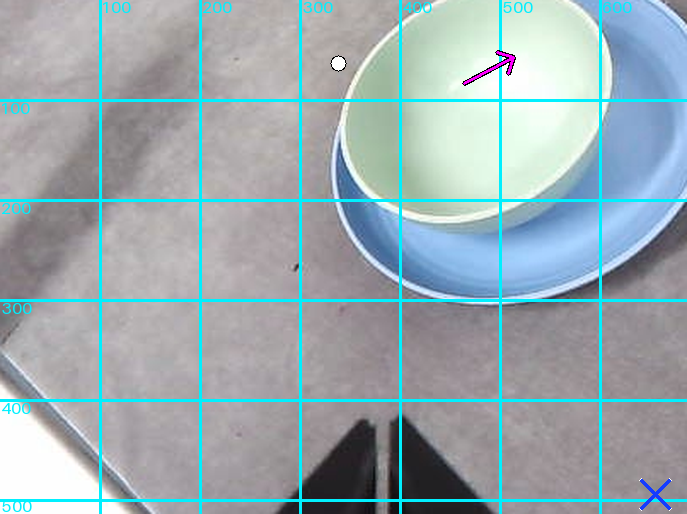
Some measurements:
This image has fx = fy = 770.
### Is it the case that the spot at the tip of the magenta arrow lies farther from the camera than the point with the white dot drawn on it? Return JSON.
{"estimate": false}

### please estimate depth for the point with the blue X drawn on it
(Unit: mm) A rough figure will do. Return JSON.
{"estimate_mm": 319}

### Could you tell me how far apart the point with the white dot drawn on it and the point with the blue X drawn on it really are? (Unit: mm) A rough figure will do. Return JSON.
{"estimate_mm": 324}

